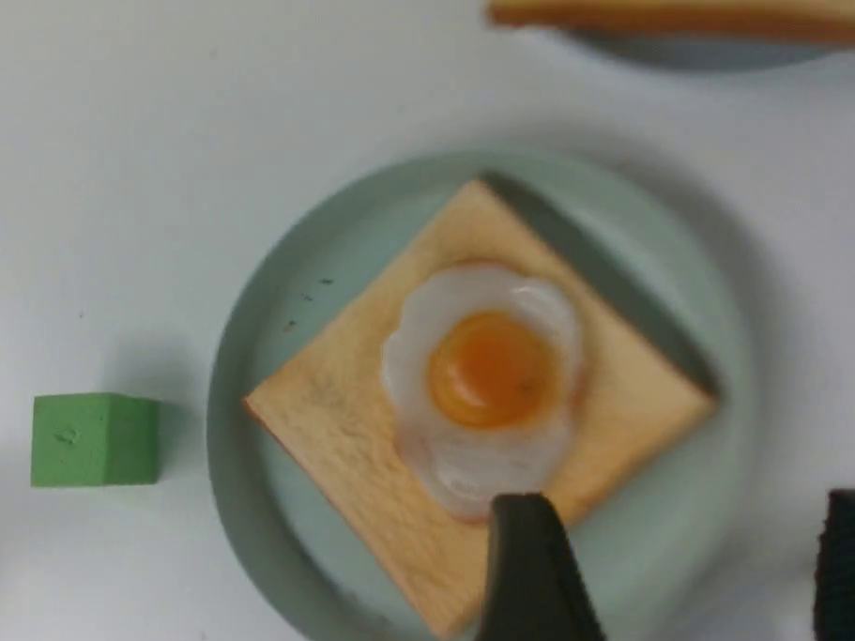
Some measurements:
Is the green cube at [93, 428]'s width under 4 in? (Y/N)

Y

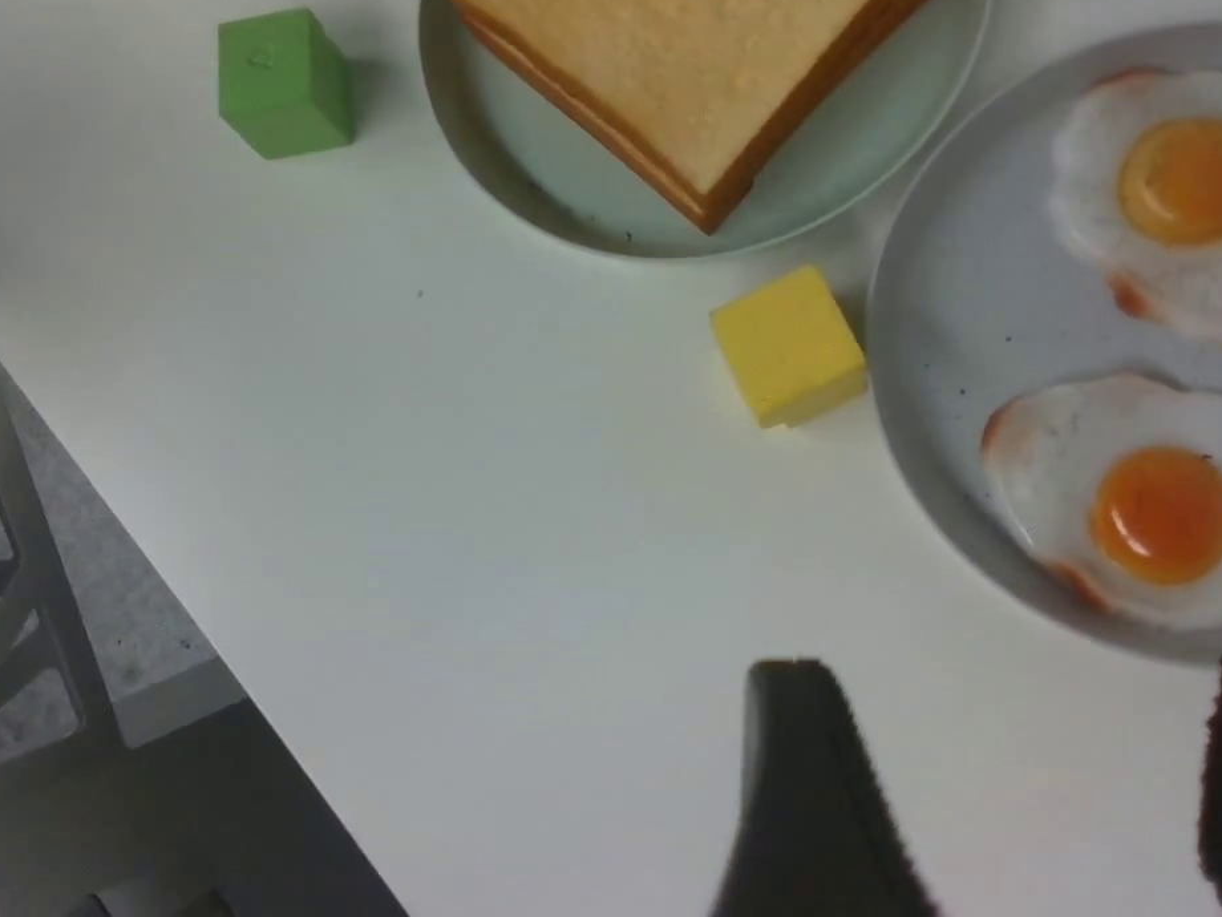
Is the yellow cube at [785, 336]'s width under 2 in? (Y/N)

Y

